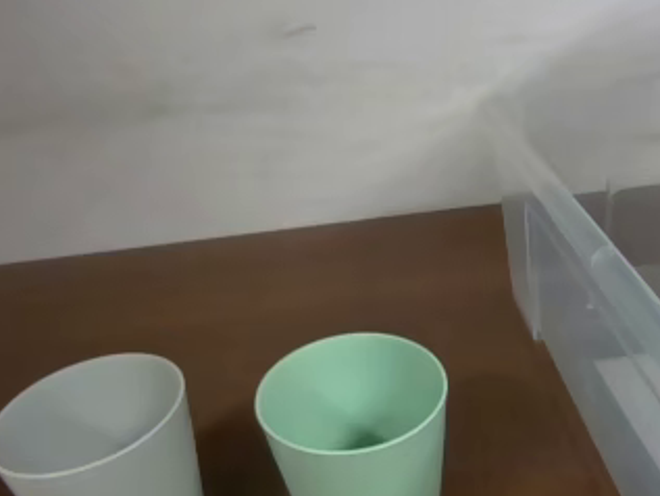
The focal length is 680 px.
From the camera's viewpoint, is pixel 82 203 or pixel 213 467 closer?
pixel 213 467

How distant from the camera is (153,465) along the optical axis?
0.877 ft

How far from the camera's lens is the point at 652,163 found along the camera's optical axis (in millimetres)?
417

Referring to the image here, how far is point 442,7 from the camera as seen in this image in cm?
56.1

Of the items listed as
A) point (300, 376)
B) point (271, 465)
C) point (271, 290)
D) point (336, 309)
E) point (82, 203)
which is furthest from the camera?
point (82, 203)

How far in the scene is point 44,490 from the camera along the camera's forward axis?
254 millimetres

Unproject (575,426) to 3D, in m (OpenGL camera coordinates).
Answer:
(0.131, -0.095, -0.341)

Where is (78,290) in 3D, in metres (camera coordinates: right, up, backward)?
(-0.206, -0.037, -0.588)

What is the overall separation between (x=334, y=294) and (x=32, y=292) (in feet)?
0.872

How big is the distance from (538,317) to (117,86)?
0.403 meters

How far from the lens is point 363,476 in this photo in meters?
0.239

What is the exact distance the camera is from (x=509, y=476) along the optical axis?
0.320m

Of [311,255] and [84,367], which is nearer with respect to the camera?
[84,367]

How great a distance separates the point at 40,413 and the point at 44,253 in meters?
0.391

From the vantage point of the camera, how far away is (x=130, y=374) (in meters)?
0.318

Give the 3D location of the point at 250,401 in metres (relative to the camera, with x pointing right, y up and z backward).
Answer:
(-0.047, -0.093, -0.412)

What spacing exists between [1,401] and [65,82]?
27.4cm

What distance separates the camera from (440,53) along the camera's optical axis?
576 millimetres

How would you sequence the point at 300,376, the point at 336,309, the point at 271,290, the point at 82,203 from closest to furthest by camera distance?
1. the point at 300,376
2. the point at 336,309
3. the point at 271,290
4. the point at 82,203

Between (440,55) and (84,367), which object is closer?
(84,367)

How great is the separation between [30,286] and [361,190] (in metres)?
0.296

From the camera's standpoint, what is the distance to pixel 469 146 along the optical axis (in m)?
0.609

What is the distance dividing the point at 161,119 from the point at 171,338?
209 millimetres
